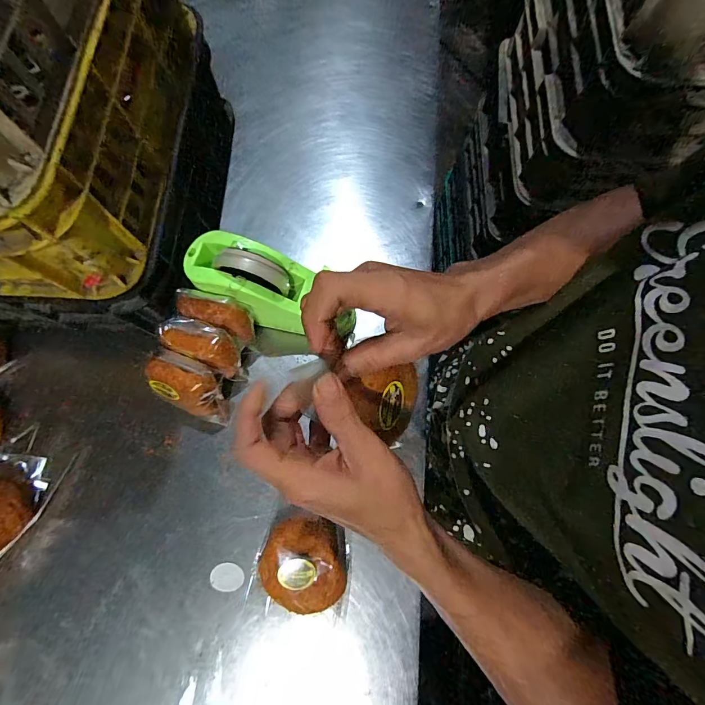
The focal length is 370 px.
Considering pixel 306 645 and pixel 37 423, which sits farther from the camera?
pixel 37 423

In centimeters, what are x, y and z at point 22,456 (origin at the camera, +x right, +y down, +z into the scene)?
(-41.5, 13.1, 47.1)

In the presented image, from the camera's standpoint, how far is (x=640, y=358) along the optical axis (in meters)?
0.224

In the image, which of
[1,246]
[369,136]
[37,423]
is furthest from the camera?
[369,136]

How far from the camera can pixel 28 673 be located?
1.362 ft

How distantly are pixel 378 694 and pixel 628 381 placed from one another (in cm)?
42.4

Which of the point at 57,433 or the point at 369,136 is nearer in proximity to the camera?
the point at 57,433

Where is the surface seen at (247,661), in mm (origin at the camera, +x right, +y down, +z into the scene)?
(-116, 339, 410)

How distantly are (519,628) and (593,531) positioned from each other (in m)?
0.082

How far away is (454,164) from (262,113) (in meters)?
0.633

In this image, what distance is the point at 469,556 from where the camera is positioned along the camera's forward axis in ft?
0.840

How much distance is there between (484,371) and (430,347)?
0.145 meters

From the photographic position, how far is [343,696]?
40.6cm

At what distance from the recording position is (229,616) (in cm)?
42.3

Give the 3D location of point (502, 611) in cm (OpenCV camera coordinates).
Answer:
(9.8, 17.0, 24.5)

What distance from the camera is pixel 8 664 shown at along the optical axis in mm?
419

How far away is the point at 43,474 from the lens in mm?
471

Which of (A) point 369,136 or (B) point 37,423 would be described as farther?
(A) point 369,136

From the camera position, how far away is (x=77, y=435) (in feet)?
1.623

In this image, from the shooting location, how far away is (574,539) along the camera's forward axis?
9.82 inches

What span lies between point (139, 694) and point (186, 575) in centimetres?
11.9

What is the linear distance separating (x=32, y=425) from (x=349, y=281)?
51.8cm

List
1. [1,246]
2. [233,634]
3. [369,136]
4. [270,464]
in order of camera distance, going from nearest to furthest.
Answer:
[270,464], [1,246], [233,634], [369,136]
